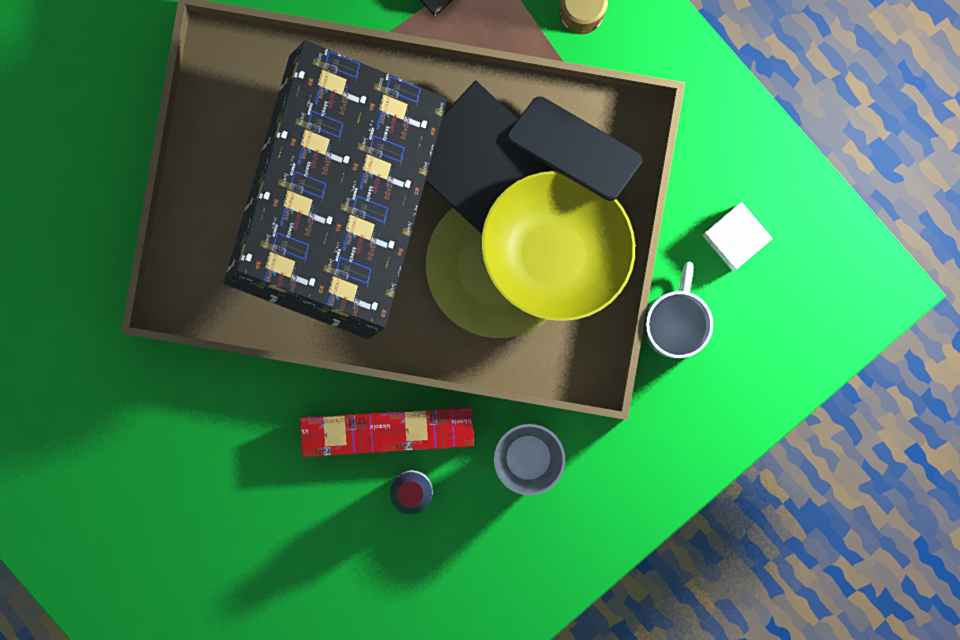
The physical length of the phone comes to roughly 0.15 m.
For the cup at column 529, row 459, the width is 0.08 m.
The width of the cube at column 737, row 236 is 0.06 m.
